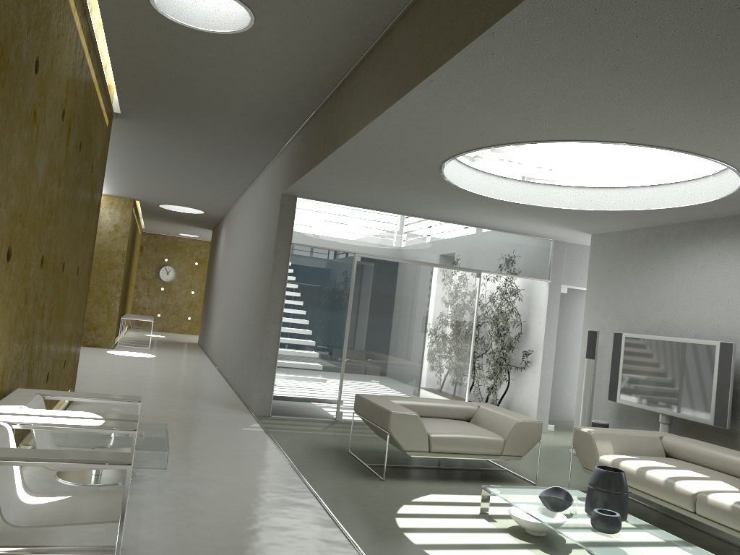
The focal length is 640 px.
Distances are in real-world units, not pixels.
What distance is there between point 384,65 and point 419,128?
1.62ft

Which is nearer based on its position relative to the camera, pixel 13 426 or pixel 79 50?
pixel 13 426

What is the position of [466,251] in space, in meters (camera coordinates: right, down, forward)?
(1.30, -0.34, 8.62)

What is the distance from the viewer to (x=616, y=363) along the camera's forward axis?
7186 mm

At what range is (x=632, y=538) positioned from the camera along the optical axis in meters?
3.81

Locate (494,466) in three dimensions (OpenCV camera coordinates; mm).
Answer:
(1233, 1869, 6339)

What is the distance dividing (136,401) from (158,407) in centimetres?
367

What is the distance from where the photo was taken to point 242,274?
414 inches

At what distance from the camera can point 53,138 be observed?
410 centimetres

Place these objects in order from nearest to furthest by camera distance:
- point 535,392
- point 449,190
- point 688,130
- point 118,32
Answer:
1. point 688,130
2. point 118,32
3. point 449,190
4. point 535,392

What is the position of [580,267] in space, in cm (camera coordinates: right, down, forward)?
(302, -14, 920)

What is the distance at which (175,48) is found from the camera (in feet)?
16.9

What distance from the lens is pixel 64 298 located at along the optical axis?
5531 mm

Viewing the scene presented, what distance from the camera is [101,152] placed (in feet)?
22.3

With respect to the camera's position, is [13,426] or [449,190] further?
[449,190]

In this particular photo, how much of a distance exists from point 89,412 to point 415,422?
2.78 meters

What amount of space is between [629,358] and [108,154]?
7.74m

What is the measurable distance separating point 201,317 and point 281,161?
11.0 metres

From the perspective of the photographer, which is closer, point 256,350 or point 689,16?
point 689,16

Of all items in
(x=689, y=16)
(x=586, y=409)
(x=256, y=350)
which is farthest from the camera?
(x=256, y=350)

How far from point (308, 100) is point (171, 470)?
3489 mm

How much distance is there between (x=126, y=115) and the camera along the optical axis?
736cm

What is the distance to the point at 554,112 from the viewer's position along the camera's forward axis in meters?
3.92
